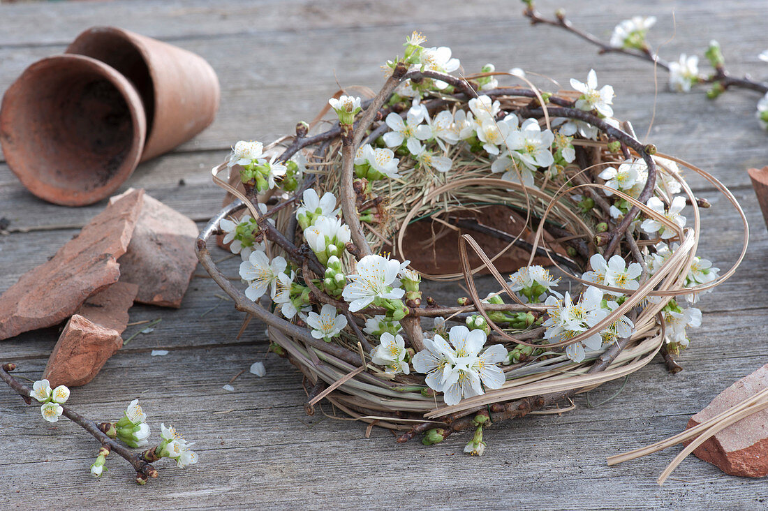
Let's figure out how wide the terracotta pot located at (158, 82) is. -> approximately 8.3cm
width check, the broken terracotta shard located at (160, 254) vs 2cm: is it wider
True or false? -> true
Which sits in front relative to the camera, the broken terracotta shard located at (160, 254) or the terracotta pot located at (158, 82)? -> the broken terracotta shard
